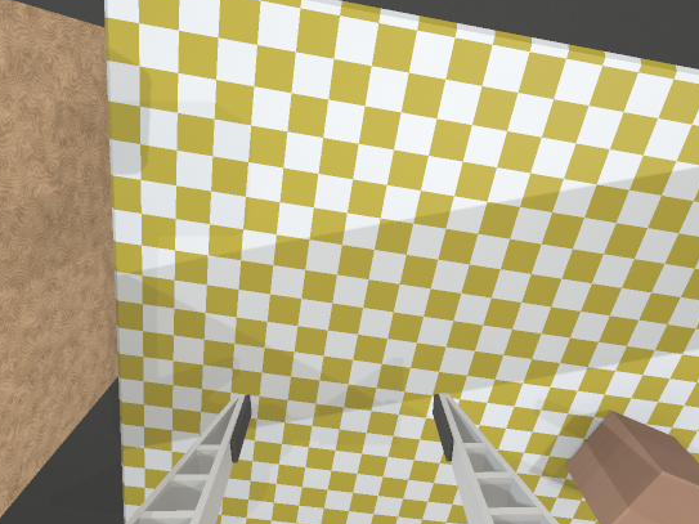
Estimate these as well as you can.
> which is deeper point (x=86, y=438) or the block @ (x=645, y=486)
point (x=86, y=438)
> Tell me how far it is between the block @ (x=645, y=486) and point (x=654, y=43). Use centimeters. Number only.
86.2
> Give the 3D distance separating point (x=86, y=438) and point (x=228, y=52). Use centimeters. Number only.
120.9
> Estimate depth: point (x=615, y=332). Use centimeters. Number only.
17.8
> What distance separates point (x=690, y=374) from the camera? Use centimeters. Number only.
18.5
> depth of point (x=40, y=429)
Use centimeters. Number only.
60.8
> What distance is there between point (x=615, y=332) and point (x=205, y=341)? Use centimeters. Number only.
17.1
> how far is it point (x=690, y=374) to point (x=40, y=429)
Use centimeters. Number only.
74.7
